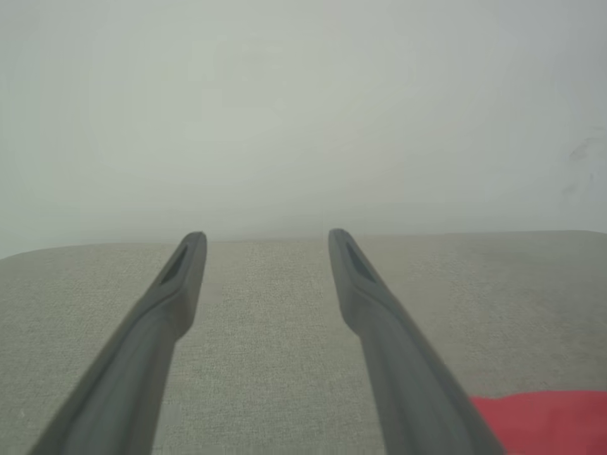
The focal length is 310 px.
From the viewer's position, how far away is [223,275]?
382 millimetres

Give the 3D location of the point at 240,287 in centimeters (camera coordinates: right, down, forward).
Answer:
(-7.5, 7.1, 36.2)

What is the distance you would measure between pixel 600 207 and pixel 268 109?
0.86m

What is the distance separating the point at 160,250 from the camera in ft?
1.45

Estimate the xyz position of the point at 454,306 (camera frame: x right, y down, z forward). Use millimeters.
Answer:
(169, 89, 357)

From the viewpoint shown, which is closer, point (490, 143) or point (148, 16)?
point (148, 16)

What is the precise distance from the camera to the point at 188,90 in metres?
0.51

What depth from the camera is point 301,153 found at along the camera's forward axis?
0.60 m

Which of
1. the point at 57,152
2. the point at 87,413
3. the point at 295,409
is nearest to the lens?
the point at 87,413

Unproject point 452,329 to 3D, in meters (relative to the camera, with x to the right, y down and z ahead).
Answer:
(0.151, 0.104, 0.326)

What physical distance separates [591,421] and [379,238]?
1.030 ft

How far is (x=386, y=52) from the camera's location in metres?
0.54

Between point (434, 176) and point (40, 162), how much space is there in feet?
2.58

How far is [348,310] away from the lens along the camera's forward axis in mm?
83

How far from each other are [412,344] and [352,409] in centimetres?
21.6

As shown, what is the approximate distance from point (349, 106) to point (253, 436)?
1.735 ft

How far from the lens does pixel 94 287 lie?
1.145 ft

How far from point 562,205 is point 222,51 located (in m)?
0.84

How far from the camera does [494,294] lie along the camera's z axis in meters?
0.38

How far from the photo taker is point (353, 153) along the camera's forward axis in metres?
0.62

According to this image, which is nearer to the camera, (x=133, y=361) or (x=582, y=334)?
(x=133, y=361)

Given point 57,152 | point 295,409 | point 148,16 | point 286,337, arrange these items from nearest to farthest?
point 295,409 < point 286,337 < point 148,16 < point 57,152

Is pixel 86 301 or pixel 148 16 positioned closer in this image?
pixel 86 301
